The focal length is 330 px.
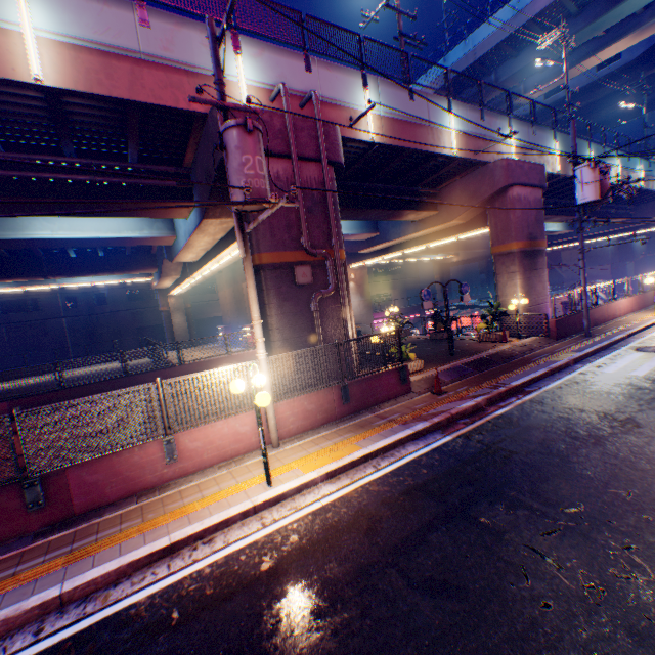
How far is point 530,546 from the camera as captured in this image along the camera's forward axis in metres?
4.44

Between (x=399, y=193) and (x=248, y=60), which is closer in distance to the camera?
(x=248, y=60)

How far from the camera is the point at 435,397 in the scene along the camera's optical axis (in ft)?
33.5

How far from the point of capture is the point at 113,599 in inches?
177

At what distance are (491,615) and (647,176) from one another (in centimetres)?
4070

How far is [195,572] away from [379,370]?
662cm

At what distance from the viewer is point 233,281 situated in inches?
1261

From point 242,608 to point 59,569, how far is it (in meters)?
3.07

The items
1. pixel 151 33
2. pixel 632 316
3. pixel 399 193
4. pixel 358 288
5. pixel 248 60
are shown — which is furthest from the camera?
pixel 358 288

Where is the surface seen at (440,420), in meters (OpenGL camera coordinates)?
(2.94, -2.41, -8.51)

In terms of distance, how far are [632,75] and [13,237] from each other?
56841 mm

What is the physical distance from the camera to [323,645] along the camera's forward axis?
3529 millimetres

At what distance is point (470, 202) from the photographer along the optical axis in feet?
59.1

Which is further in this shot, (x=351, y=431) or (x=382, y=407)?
(x=382, y=407)

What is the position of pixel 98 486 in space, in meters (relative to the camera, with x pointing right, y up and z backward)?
(-4.49, -3.13, -6.43)

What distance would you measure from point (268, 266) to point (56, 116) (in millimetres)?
6718

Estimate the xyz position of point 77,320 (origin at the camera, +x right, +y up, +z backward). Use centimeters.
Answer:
(-3211, 85, -4203)

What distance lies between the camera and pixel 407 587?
4.07 m

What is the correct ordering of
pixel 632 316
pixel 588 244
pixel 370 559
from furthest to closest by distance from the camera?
pixel 588 244, pixel 632 316, pixel 370 559

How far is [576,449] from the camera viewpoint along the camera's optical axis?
6613 mm

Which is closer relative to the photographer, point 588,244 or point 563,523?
point 563,523

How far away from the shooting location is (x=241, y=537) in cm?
539

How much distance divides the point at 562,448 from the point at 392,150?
13.1 m
